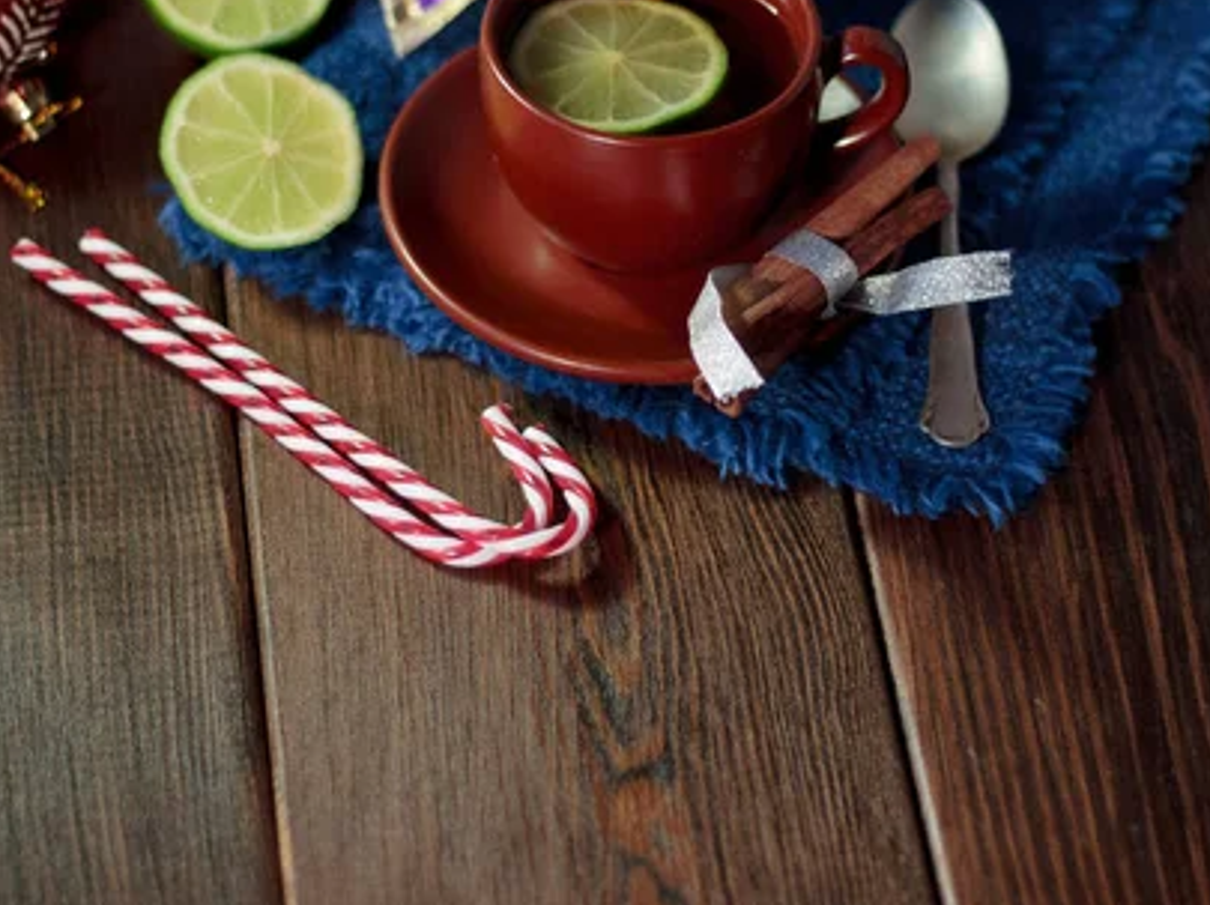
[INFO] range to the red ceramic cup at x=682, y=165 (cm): 63.7
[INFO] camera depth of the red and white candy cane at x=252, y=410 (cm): 66.2
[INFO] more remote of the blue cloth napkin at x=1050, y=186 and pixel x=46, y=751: blue cloth napkin at x=1050, y=186
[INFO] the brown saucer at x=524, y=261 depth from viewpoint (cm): 68.2
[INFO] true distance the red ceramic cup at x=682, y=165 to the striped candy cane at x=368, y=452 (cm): 10.0
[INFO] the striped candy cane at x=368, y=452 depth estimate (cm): 65.6
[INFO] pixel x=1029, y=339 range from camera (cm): 68.1
